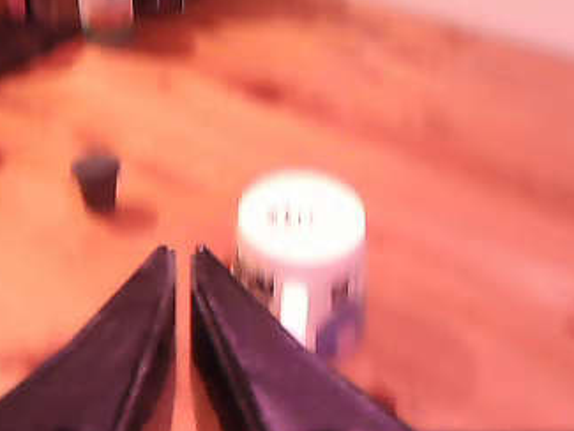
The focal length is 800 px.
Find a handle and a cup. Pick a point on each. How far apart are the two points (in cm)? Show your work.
Handle: pixel (292, 297), depth ≈ 42.8 cm
Cup: pixel (301, 223), depth ≈ 44.7 cm
Gap in the image plane ≈ 3.7 cm
Depth gap = 44.7 − 42.8 = 1.9 cm
Distance = √(gap in the image plane² + depth gap²) = √(3.7² + 1.9²) = 4.2 cm
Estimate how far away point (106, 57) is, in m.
0.79
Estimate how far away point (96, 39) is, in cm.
78.6
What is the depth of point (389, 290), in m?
0.51
